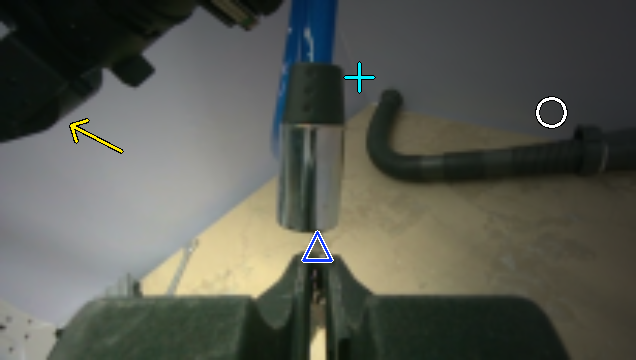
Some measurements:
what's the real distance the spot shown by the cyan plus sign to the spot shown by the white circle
482 mm
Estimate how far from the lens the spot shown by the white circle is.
507 mm
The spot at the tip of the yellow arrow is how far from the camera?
586 mm
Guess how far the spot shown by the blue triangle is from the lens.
129 mm
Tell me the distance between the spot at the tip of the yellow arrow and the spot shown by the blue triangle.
659 mm
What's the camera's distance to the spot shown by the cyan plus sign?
873 mm
